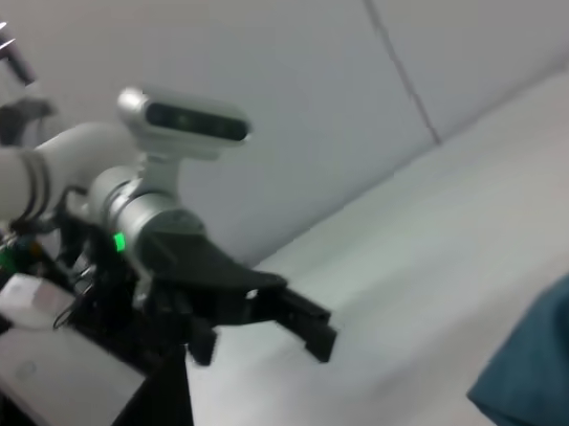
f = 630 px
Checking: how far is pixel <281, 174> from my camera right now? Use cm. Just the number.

83.8

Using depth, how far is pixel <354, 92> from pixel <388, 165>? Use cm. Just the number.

11.0

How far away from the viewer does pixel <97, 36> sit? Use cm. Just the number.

75.8

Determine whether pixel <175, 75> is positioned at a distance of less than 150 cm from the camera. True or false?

true

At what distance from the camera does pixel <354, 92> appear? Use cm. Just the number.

83.1

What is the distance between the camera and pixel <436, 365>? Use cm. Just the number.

43.0

